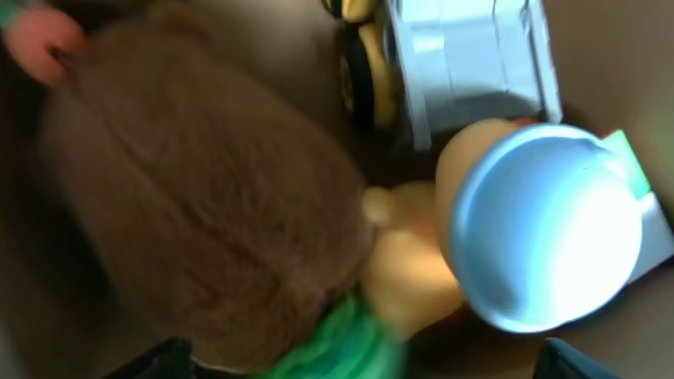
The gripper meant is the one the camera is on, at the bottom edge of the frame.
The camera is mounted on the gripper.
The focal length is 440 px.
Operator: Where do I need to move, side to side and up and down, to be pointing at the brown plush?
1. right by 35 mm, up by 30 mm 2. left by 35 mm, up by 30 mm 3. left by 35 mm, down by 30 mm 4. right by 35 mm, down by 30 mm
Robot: 2
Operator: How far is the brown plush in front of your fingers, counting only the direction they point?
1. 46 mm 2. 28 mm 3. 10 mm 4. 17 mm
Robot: 2
